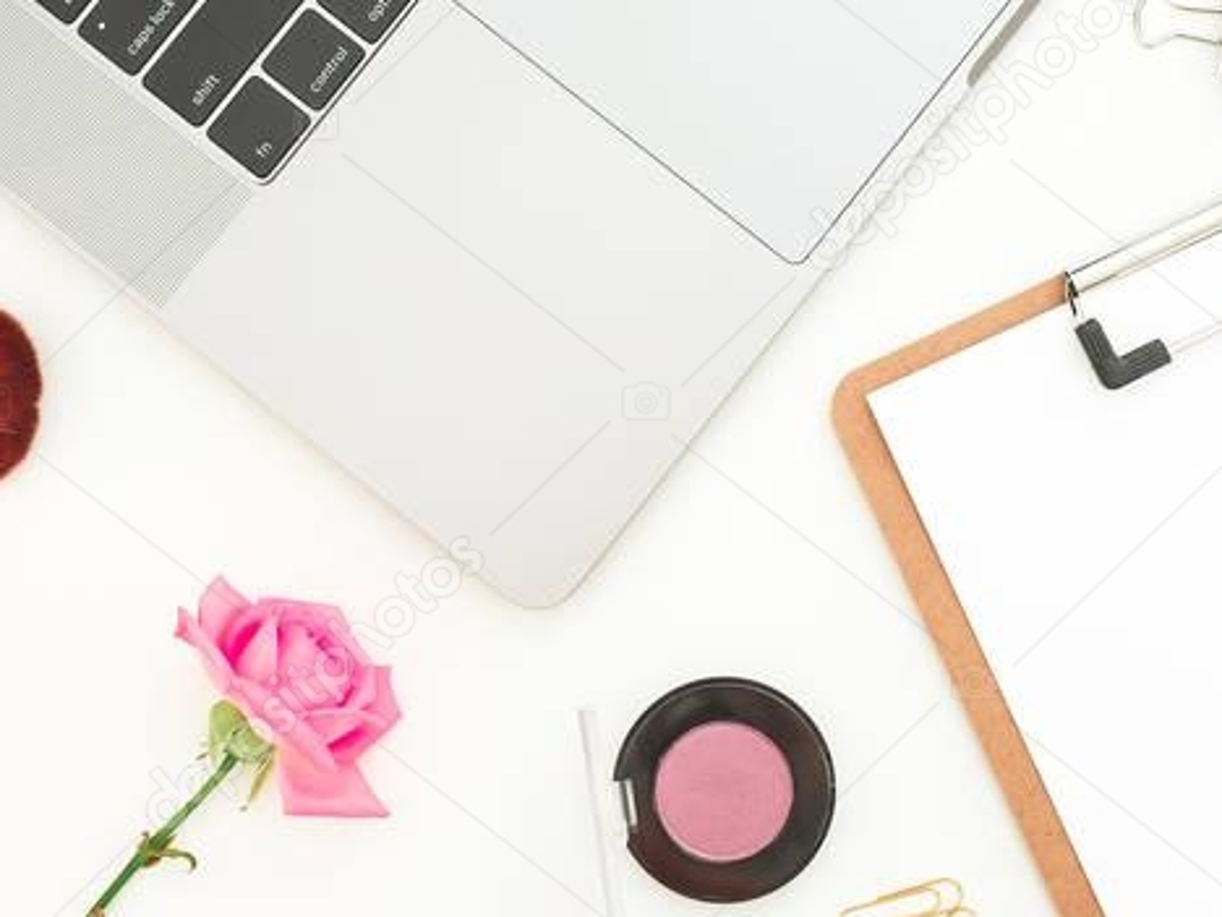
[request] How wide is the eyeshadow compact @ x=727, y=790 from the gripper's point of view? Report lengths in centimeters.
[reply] 4.9 centimeters or so.
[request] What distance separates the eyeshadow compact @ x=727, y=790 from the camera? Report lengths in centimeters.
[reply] It's about 65.2 centimeters away.
